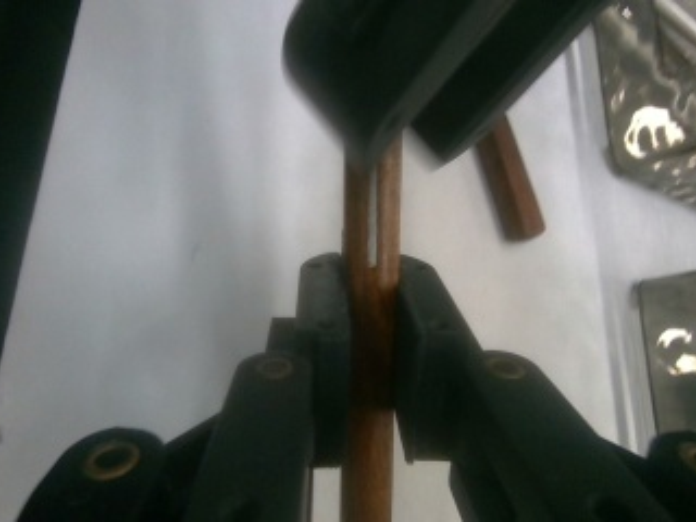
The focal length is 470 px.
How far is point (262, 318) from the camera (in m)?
0.126
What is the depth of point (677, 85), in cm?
21.3
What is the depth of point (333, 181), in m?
0.148
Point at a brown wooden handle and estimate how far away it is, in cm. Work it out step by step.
Location: (496, 146)
Endpoints: (490, 186), (527, 174)
Apparent span = √((527 - 490)² + (186 - 174)²) = 39 px
Real span ≈ 1.5 cm
Depth = focal length · real span / apparent span = 470 · 1.5 / 39 = 18.1 cm
